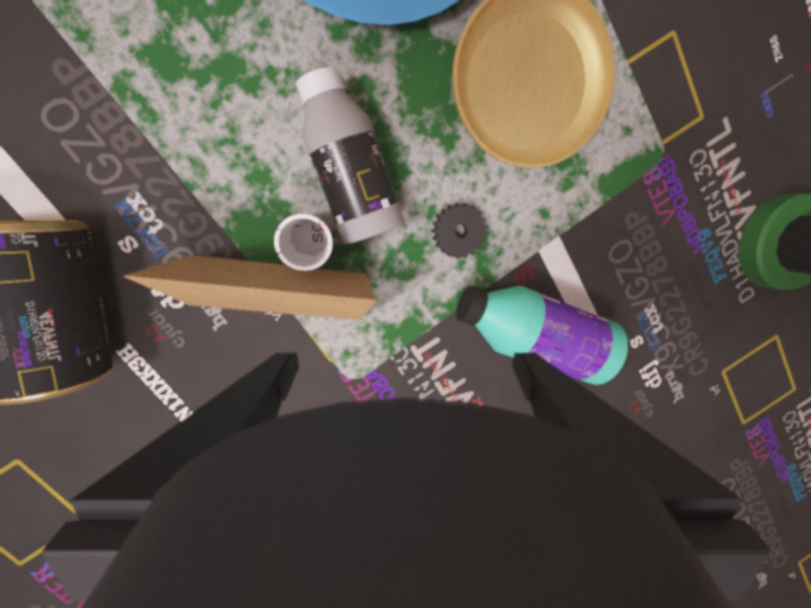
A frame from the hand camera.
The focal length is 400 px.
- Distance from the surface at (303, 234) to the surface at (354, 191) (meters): 0.066 m
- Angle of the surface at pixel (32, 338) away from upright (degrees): 61 deg
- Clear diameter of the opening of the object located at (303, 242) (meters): 0.032 m
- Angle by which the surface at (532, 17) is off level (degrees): 3 deg
